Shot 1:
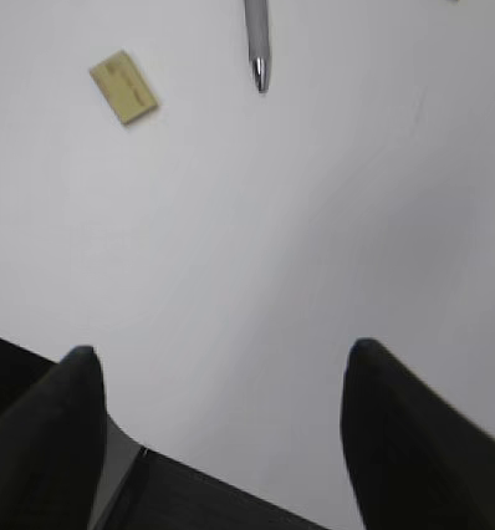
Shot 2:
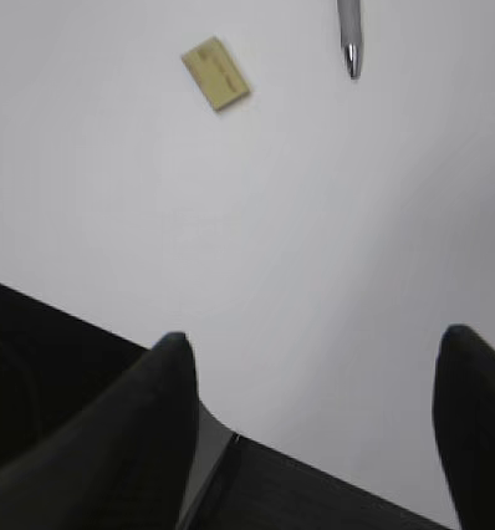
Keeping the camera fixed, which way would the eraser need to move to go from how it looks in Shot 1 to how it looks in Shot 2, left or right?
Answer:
right
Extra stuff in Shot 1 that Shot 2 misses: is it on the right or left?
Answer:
right
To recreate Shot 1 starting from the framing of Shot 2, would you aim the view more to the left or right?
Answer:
right
